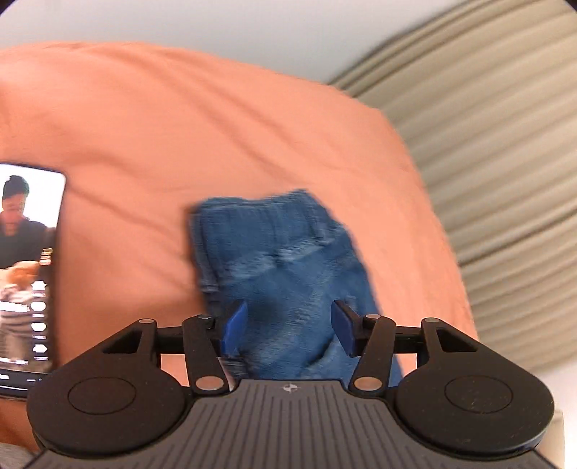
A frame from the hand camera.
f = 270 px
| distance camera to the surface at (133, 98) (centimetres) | 15.7 |
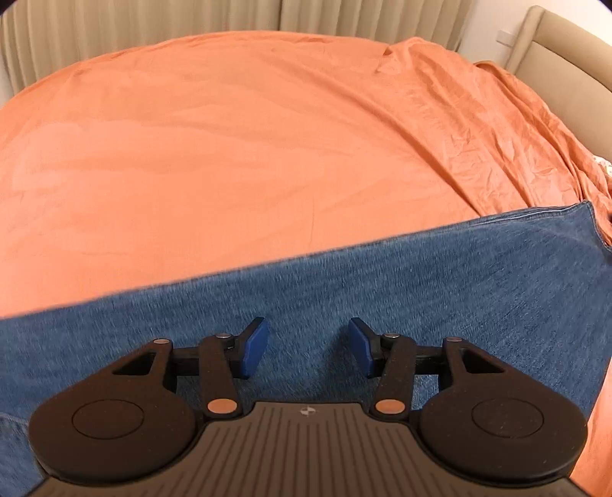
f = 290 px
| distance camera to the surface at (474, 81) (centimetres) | 50.9 |
